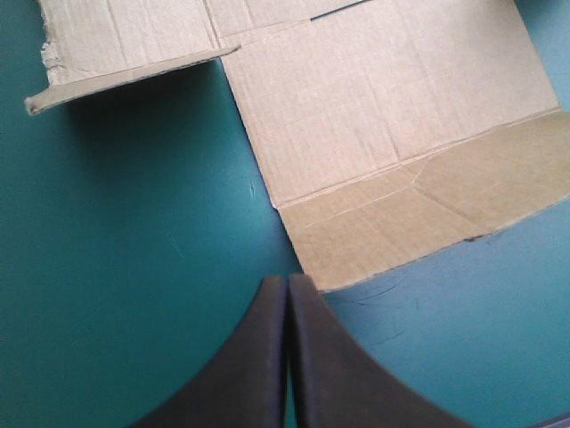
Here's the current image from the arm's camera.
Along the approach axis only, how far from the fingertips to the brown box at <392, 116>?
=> Close to 146mm.
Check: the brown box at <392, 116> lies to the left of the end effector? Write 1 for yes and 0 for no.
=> 0
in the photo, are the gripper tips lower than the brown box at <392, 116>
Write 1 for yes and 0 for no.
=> 1.
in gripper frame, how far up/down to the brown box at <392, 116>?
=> It's 24mm up.
